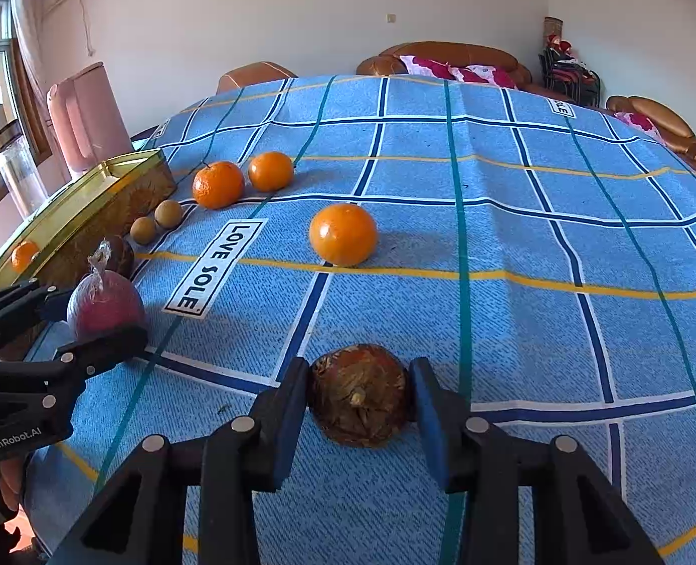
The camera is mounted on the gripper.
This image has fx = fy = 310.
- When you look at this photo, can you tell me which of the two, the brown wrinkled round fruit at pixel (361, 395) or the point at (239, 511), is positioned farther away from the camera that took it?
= brown wrinkled round fruit at pixel (361, 395)
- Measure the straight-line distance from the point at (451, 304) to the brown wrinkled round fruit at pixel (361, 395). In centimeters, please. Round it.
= 8
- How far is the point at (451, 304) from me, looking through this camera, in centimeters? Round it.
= 15
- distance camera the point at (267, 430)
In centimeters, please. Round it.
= 8
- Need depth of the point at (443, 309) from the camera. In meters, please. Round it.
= 0.15
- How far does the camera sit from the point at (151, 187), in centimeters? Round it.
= 27
